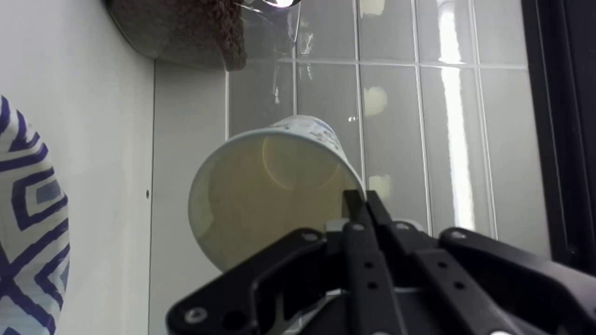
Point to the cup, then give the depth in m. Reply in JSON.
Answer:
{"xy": [270, 195], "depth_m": 0.219}

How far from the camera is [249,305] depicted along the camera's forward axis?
0.293 feet

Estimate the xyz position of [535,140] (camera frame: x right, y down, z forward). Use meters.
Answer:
(0.386, -0.049, 0.561)

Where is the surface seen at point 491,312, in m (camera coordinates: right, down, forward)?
(0.043, 0.032, 0.076)

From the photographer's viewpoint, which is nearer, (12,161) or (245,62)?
(12,161)

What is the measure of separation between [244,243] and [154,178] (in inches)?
12.18

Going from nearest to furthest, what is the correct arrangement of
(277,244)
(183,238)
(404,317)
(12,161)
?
1. (404,317)
2. (277,244)
3. (12,161)
4. (183,238)

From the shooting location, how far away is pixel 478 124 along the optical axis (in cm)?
55.0

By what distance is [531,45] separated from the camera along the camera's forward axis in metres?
0.57

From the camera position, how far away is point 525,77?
57.0cm

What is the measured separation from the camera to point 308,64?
52.6cm

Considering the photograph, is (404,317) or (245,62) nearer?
(404,317)

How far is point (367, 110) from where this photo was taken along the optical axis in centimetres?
53.0

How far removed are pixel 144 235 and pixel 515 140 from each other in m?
0.57

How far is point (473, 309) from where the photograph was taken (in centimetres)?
7.8

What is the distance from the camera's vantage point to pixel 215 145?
0.48 metres

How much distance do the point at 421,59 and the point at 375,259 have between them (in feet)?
1.71

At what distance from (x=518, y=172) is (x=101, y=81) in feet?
1.94
